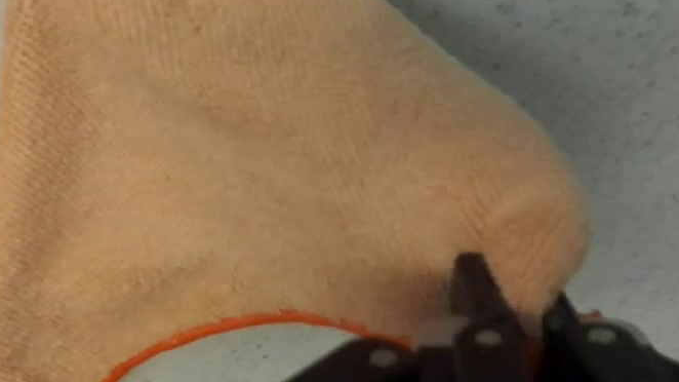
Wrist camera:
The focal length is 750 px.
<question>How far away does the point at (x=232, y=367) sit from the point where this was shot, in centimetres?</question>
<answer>Its depth is about 27 centimetres.</answer>
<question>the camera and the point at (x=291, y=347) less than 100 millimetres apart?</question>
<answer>No.</answer>
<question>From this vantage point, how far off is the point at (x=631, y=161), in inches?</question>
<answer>10 inches, roughly.</answer>
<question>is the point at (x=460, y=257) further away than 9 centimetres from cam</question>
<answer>Yes.</answer>
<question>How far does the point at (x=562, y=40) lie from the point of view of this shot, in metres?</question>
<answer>Roughly 0.22 metres.</answer>
